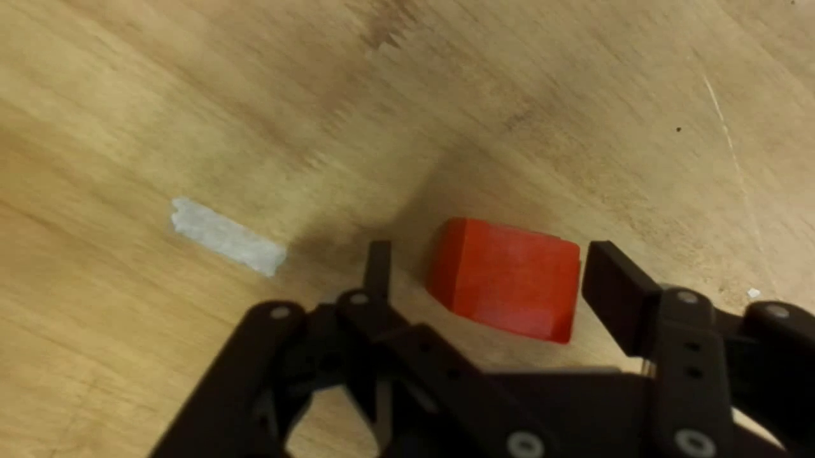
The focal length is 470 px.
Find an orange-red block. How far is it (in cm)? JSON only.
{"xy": [505, 271], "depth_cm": 14.9}
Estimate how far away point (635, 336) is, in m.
0.133
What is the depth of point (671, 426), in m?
0.071
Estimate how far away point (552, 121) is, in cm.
16.2
